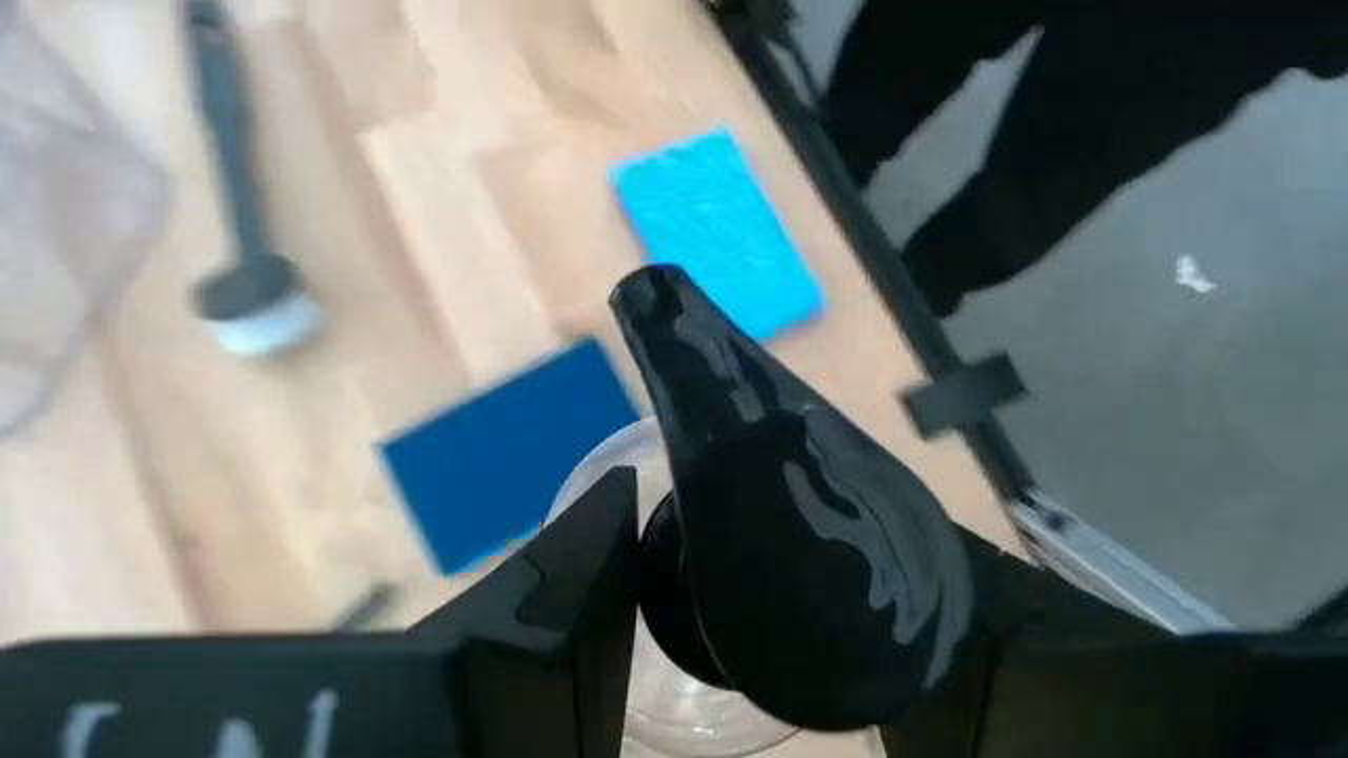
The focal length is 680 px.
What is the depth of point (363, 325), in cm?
31.3
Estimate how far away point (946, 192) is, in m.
0.392
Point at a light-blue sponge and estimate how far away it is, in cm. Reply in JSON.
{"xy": [704, 220], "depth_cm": 32.8}
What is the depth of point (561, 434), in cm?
29.7
